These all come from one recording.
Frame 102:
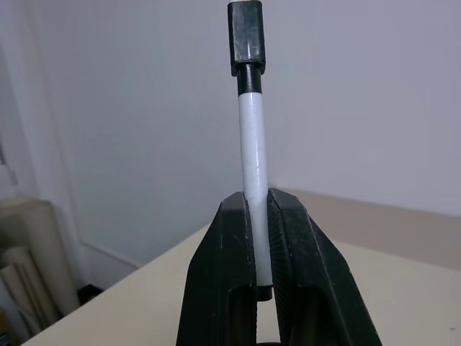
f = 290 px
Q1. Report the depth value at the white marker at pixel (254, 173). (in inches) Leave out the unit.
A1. 3.8

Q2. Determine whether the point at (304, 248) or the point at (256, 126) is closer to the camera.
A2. point at (304, 248)

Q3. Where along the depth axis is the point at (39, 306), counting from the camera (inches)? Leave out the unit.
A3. 41.0

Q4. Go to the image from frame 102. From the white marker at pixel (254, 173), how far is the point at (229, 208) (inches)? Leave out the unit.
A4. 0.8

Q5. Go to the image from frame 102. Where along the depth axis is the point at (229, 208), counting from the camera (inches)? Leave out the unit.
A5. 3.2

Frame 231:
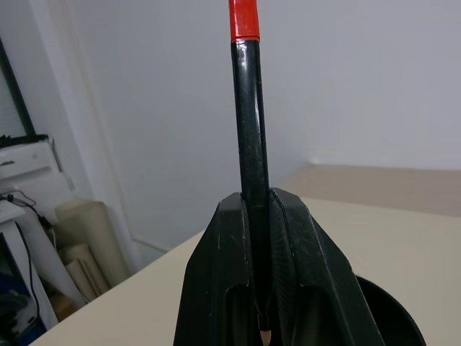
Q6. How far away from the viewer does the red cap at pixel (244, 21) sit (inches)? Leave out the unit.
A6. 3.7

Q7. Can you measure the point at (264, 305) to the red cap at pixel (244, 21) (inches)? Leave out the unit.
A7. 3.5

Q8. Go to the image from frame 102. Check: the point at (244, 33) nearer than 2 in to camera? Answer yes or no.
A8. No.

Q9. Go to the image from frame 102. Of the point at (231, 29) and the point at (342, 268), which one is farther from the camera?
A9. point at (231, 29)

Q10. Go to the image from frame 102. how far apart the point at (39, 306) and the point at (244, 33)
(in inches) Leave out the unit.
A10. 51.2

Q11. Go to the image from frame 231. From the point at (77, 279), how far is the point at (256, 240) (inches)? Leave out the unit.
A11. 47.6

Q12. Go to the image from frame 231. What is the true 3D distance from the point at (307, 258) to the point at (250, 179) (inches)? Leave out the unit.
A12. 1.3

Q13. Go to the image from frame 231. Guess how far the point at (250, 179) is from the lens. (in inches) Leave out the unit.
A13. 3.5

